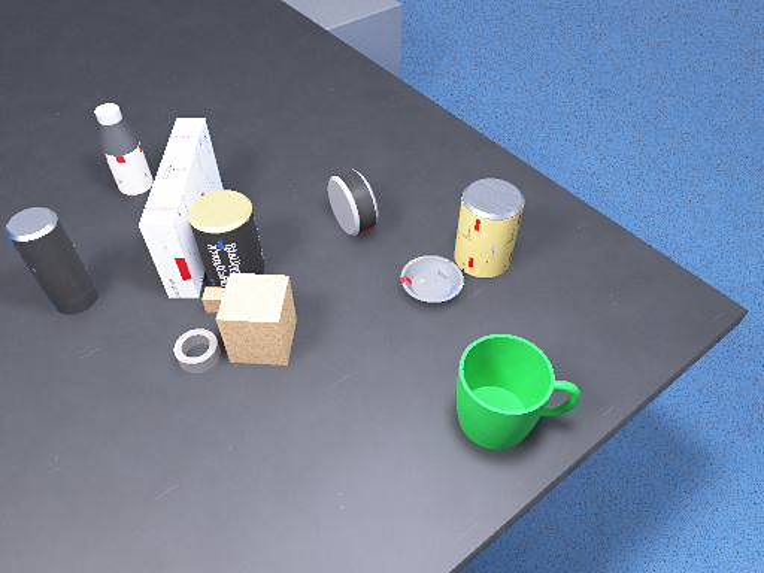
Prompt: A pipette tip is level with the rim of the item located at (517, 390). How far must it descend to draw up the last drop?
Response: 8.4 centimetres

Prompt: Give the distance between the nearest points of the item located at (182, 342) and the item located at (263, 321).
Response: 1.4 centimetres

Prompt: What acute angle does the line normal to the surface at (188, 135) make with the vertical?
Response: 0°

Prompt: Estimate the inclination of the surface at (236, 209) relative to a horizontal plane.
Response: 1°

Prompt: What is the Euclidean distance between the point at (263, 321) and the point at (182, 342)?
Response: 12.2 centimetres

